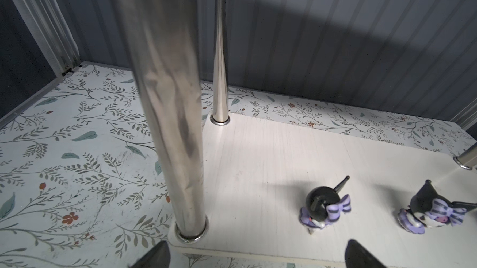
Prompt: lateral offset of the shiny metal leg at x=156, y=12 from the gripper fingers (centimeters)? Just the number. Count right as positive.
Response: -2.8

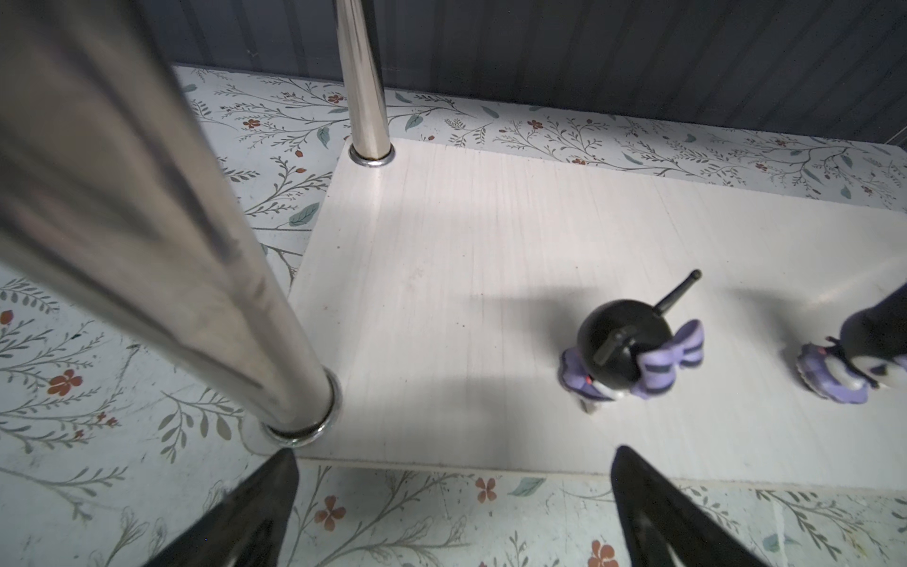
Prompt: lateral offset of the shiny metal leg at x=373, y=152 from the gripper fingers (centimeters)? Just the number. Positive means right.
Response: -5.0

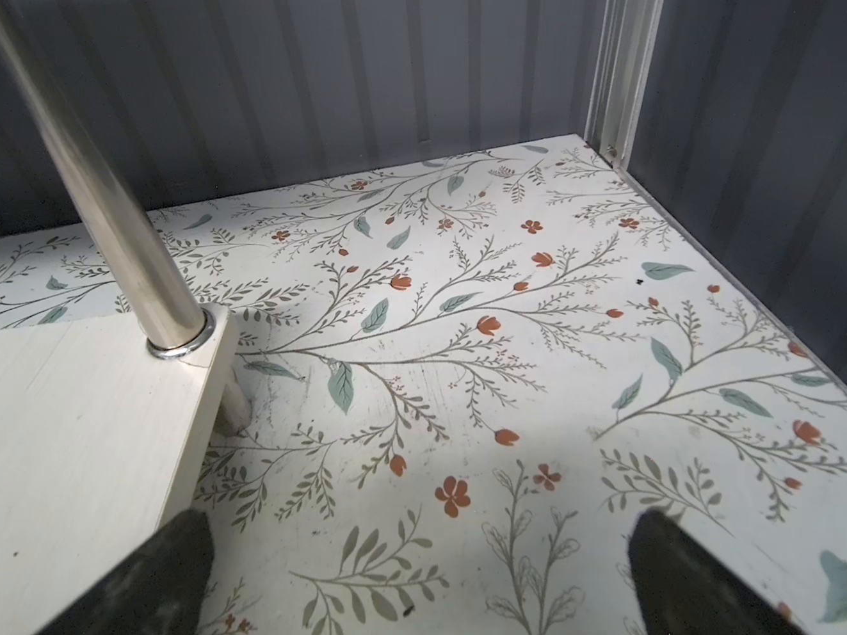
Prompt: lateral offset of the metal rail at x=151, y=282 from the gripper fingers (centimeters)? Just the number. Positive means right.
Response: -10.8

